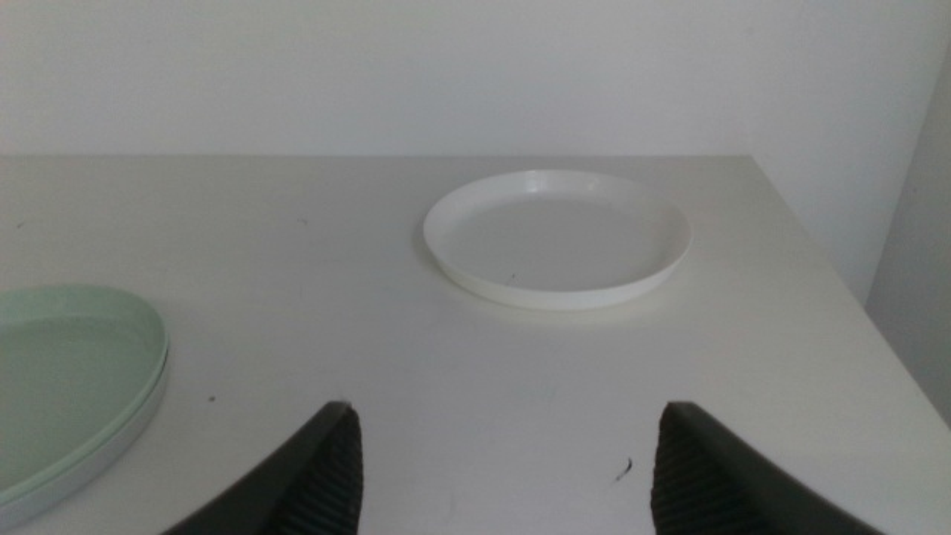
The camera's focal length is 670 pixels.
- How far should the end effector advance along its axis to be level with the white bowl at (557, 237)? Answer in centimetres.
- 36.7 cm.
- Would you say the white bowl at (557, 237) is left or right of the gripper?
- Right.
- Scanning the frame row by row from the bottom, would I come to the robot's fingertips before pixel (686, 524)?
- No.
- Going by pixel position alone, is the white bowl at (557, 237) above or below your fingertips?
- Above.
